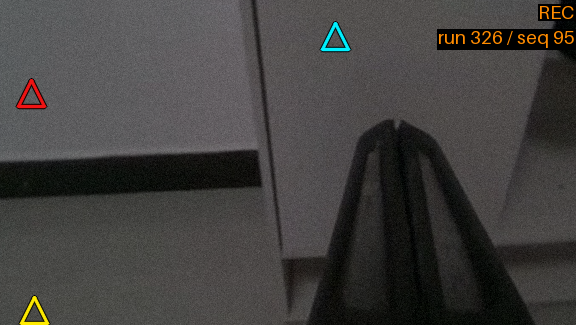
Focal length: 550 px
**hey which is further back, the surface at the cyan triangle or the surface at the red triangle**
It's the surface at the red triangle.

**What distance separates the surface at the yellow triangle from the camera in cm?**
Approximately 69.9 cm.

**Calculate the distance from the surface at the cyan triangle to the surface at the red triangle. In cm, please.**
My estimate is 48.2 cm.

